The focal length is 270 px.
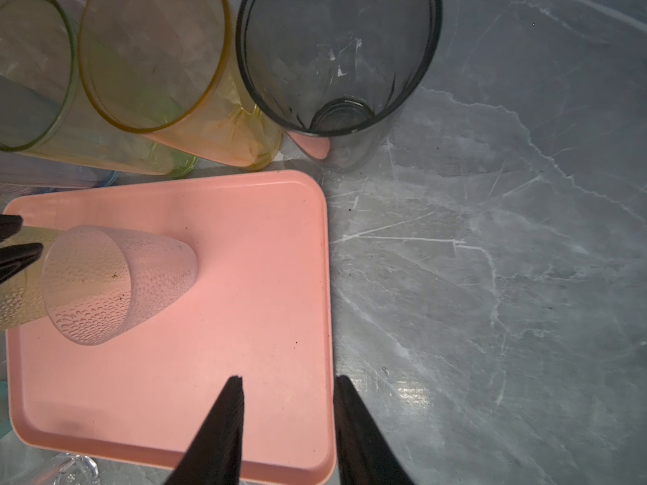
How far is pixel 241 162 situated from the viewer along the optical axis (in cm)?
21.5

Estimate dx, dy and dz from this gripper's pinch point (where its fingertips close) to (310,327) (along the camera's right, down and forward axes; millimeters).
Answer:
(-3, 25, 158)

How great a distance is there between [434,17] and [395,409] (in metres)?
0.262

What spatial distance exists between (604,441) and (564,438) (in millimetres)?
26

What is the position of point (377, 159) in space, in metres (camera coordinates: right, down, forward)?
(0.046, -0.069, 0.247)

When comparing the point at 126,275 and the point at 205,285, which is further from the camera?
the point at 205,285

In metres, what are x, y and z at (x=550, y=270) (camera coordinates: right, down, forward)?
(0.177, 0.021, 0.237)

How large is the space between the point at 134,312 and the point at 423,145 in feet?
0.837

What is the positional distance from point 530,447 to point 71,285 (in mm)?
368

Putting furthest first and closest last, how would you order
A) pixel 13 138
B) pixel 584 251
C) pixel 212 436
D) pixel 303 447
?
pixel 303 447 > pixel 584 251 > pixel 13 138 > pixel 212 436

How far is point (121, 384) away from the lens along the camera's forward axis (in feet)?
0.912

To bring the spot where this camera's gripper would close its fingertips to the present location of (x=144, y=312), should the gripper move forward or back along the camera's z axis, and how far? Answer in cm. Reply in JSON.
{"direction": "forward", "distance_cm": 8.9}

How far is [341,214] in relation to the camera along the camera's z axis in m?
0.251

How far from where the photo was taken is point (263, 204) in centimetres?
25.4

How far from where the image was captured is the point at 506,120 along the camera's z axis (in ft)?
0.775

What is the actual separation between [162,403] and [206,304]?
11.3 cm

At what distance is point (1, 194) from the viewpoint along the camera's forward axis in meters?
0.287

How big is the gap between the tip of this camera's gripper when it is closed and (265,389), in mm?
191

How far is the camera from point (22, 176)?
0.190 meters

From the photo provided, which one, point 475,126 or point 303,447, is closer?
point 475,126

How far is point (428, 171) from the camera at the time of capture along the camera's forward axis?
0.798 ft

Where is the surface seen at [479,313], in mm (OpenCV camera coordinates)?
(127, 54, 243)

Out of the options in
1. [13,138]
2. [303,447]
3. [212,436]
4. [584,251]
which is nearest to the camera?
[212,436]

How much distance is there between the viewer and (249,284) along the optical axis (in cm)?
25.9

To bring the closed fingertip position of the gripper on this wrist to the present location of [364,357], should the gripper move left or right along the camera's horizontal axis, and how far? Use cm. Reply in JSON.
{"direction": "right", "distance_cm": 4.5}

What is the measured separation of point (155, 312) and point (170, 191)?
12.0cm

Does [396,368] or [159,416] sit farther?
[159,416]
